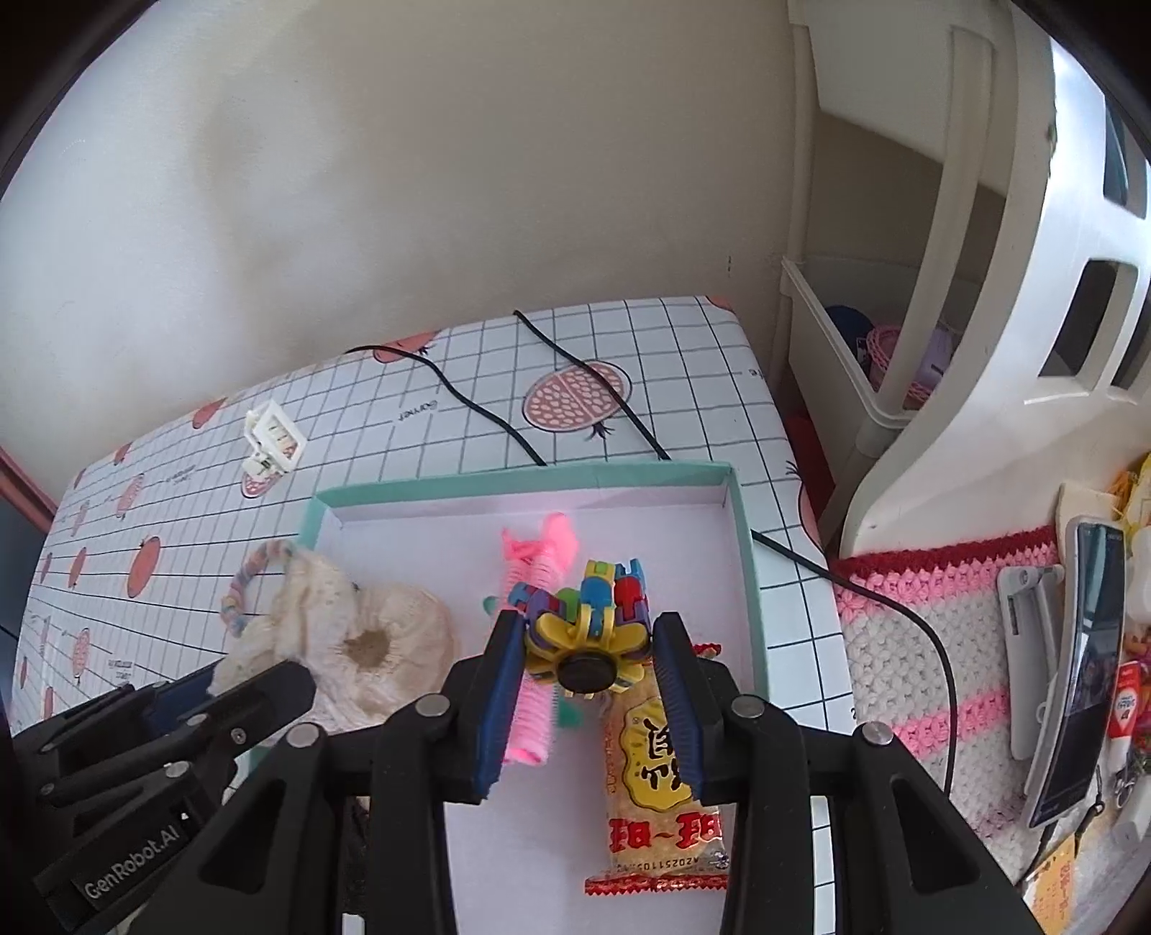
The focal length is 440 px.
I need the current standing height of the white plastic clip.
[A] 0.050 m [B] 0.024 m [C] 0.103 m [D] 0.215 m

[A] 0.050 m

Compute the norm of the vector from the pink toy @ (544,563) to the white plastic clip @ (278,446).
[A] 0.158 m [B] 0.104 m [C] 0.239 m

[C] 0.239 m

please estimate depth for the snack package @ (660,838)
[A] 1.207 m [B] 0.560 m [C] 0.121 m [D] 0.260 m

[C] 0.121 m

